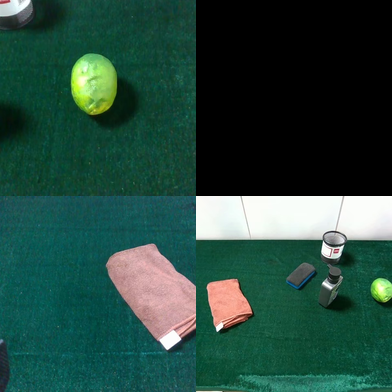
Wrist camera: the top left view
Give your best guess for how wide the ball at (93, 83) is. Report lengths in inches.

2.3 inches

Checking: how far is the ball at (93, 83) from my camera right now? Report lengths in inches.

15.5 inches

